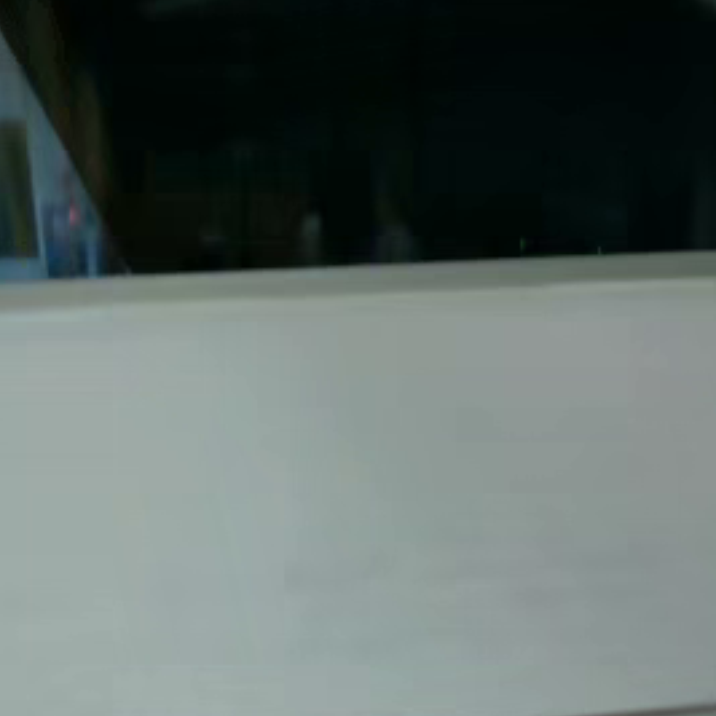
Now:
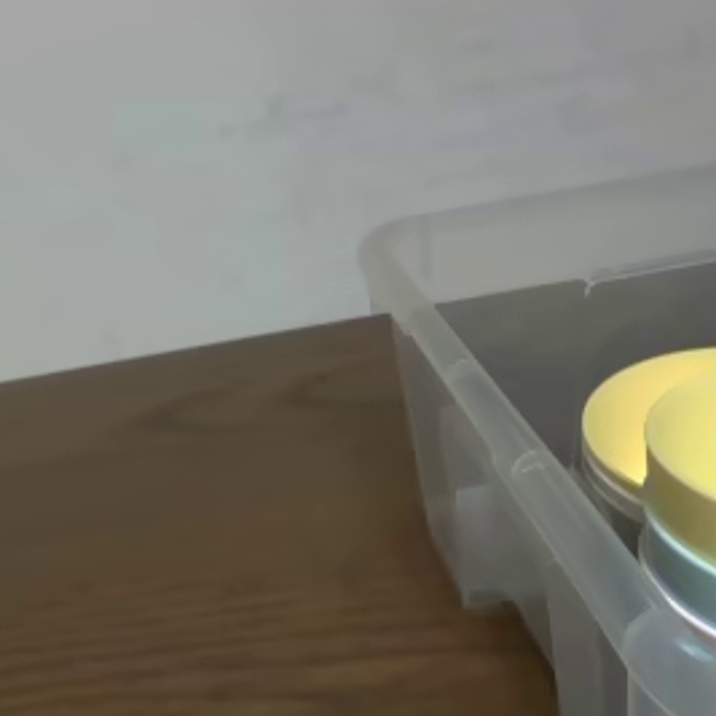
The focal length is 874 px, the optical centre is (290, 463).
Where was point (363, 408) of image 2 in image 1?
out of view
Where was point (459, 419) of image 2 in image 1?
out of view
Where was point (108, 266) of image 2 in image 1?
[142, 682]
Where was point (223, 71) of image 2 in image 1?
[261, 547]
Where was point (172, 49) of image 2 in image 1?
[223, 528]
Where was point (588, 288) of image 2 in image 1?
out of view
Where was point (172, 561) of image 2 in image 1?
out of view
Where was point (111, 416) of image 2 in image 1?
out of view
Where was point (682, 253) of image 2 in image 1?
out of view
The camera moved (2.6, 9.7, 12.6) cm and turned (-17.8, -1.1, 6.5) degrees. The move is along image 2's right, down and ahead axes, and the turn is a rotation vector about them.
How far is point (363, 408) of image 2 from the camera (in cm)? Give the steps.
Same point in image 1: out of view, so can't triangulate
Depth by eye ≈ 51.1 cm
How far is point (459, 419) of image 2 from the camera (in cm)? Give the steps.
Same point in image 1: out of view, so can't triangulate
Depth by eye ≈ 23.0 cm
